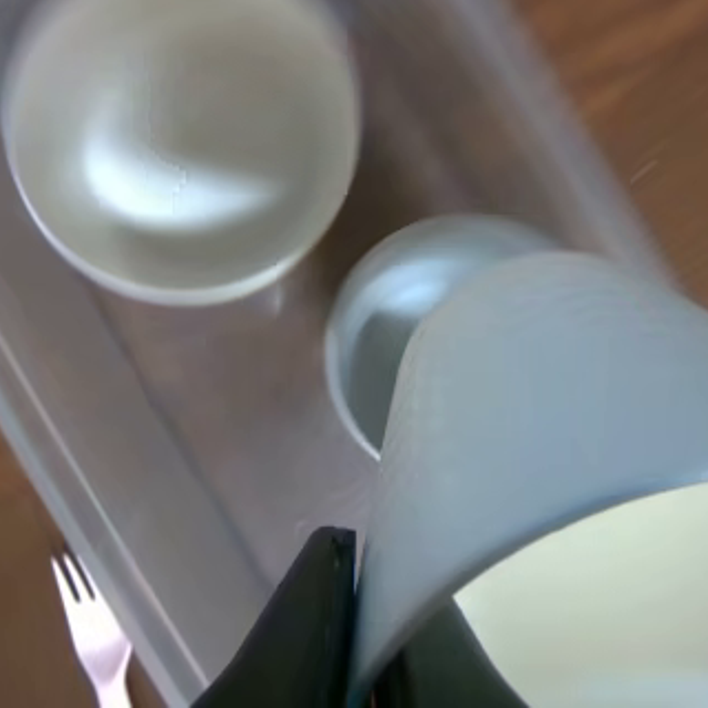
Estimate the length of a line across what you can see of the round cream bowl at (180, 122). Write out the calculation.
True size ≈ 11.9 cm
Opposite edges: (3, 121), (359, 121)
Size in the image = 359 − 3 = 356 px
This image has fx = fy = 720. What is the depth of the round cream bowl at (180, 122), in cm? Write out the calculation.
Depth = focal length × true size ÷ size in the image = 720 × 11.9 ÷ 356 = 24.1 cm
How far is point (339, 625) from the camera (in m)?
0.072
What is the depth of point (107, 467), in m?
0.302
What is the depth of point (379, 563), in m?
0.080
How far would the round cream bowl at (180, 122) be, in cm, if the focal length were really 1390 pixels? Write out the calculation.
Depth = focal length × true size ÷ size in the image = 1390 × 11.9 ÷ 356 = 46.5 cm
